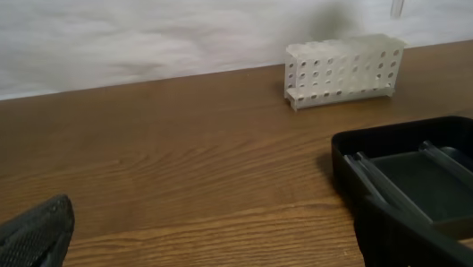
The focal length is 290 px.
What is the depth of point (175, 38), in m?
0.59
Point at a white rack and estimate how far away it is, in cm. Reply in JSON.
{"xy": [343, 70], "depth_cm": 46.6}
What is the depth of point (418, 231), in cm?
7.1
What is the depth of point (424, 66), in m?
0.58
